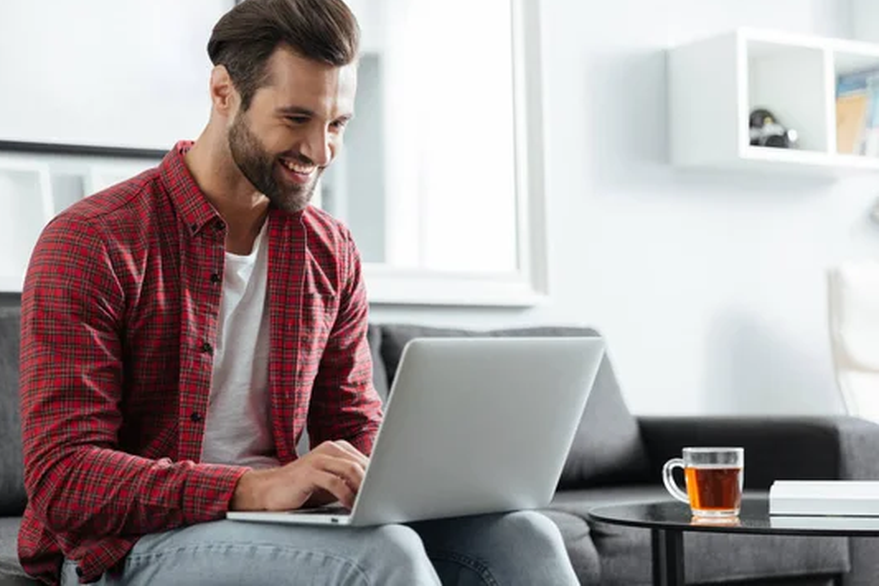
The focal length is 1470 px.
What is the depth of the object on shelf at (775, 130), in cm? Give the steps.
Edges: (748, 134), (797, 134)
Actual size ≈ 12.2 cm
Size in pixels = 797 − 748 = 49 px
Distance = focal length × actual size / size in pixels = 1470 × 12.2 / 49 = 366.0 cm
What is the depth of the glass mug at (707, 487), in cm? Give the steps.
Edges: (662, 482), (743, 482)
Actual size ≈ 10.1 cm
Size in pixels = 743 − 662 = 81 px
Distance = focal length × actual size / size in pixels = 1470 × 10.1 / 81 = 183.3 cm
